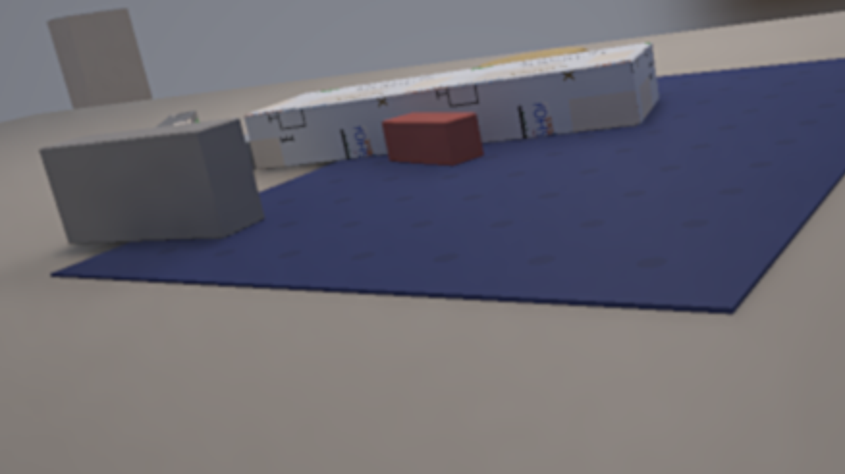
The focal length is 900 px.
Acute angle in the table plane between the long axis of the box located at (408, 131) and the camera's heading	33 degrees
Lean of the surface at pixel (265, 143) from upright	0 degrees
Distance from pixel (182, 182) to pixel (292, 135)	16.8 cm
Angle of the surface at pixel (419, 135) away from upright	0 degrees
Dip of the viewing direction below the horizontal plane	15 degrees
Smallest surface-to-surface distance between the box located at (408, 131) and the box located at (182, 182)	10.6 cm
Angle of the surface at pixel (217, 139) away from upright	0 degrees
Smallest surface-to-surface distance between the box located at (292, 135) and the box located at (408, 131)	0.4 cm
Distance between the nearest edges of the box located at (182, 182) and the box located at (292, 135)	12.2 cm
